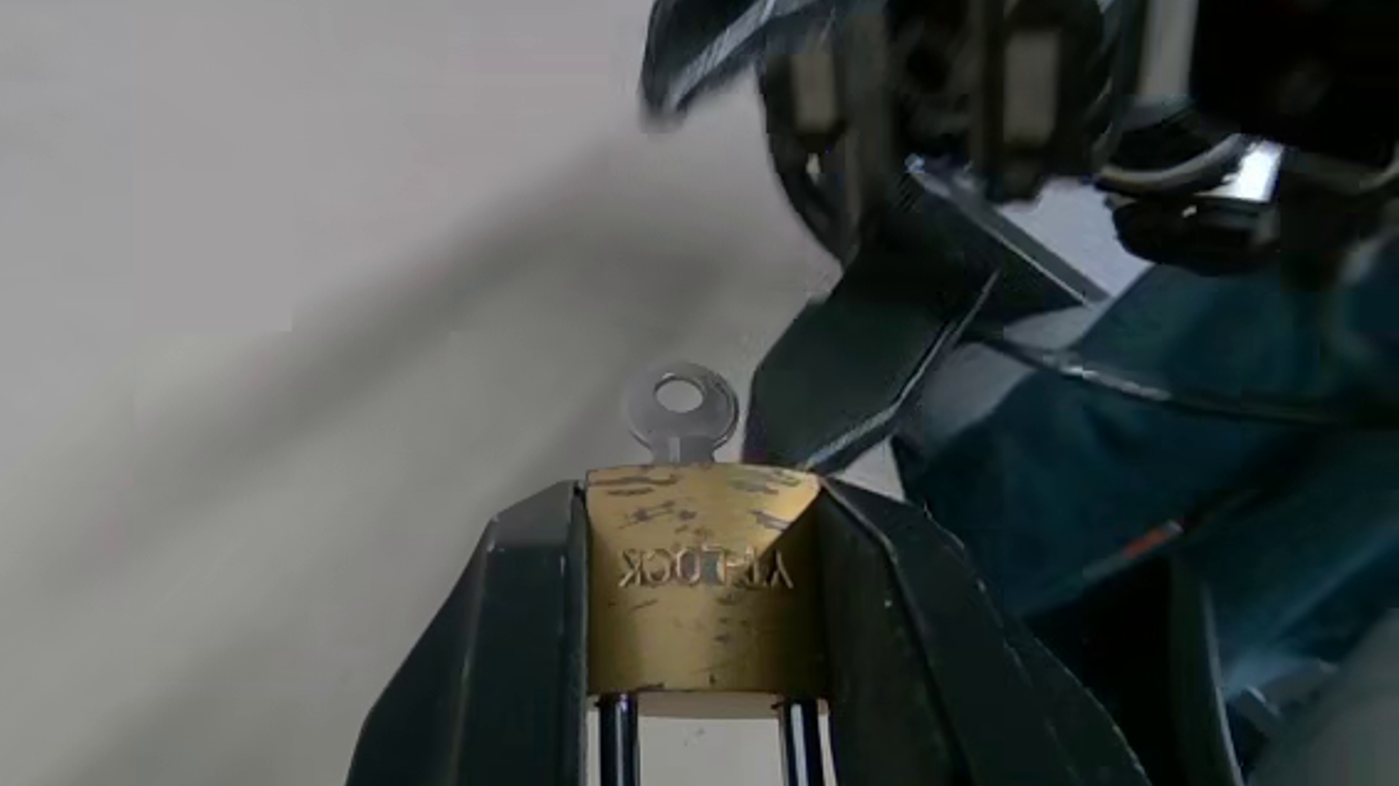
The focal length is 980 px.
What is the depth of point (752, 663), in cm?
8.7
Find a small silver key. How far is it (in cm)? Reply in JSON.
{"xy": [683, 409], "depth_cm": 12.2}
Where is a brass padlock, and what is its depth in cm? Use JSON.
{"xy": [700, 594], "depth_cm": 8.9}
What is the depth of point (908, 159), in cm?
18.6
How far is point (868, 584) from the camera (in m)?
0.079
